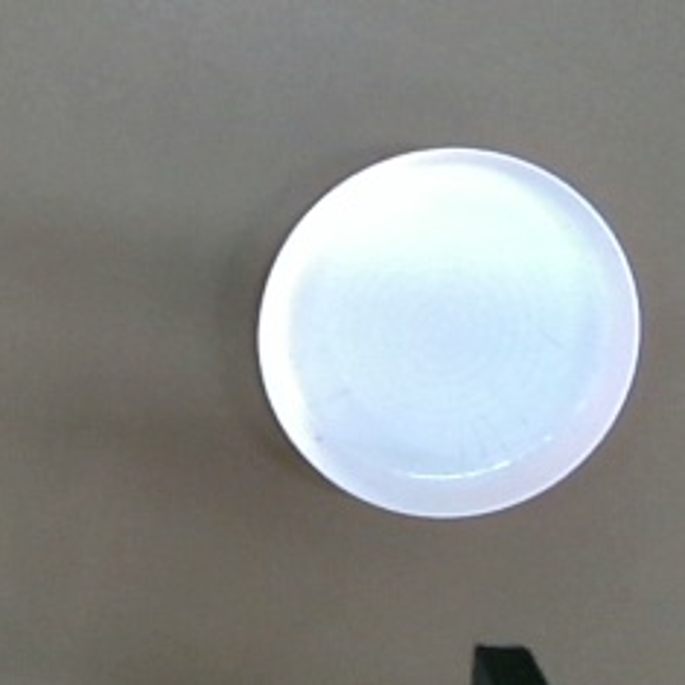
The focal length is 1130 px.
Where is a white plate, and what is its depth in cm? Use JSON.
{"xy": [447, 322], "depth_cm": 56.3}
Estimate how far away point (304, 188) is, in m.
0.558
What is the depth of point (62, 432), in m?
0.584
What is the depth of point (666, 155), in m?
0.550
